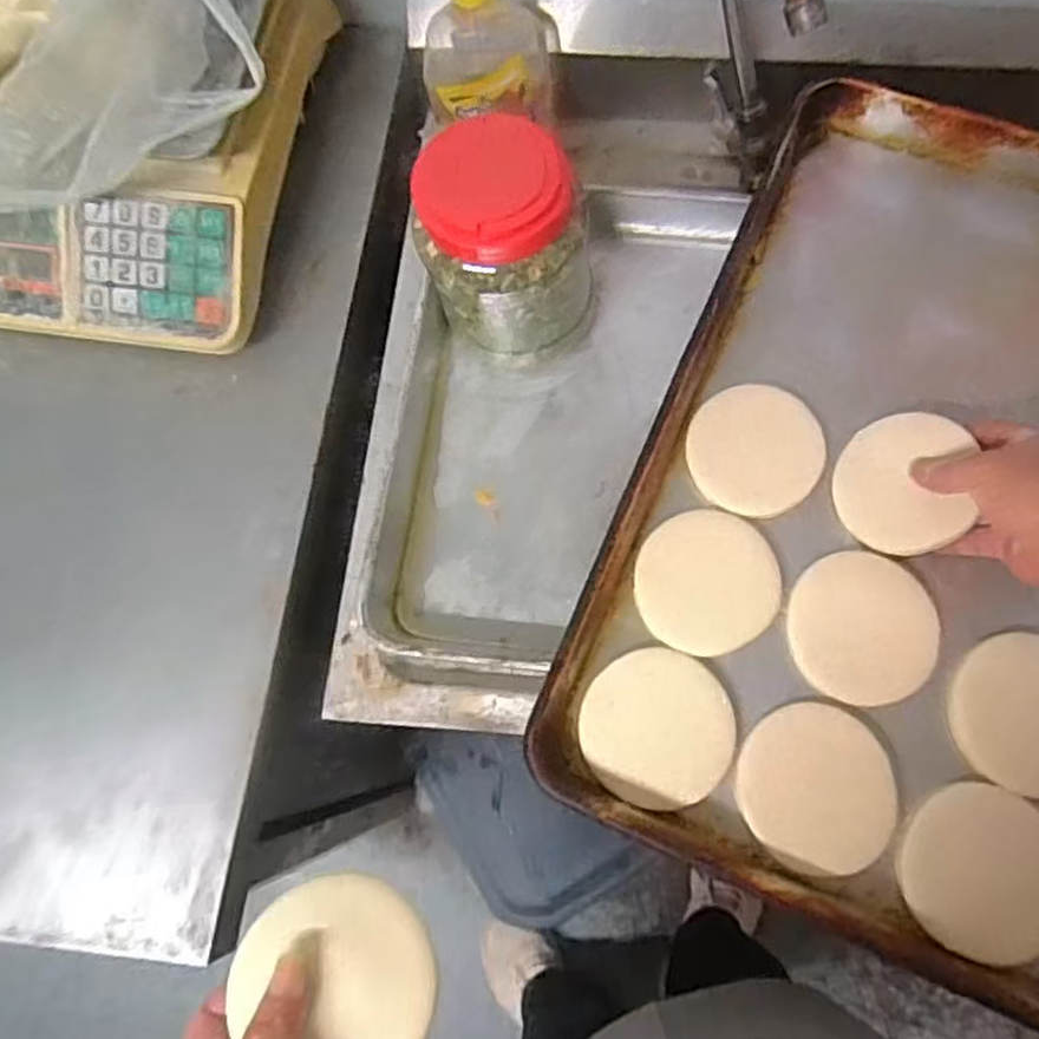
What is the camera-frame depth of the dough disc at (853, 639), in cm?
54.5
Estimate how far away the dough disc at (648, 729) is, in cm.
53.9
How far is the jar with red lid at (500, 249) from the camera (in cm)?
62.0
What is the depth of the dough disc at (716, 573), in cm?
56.9
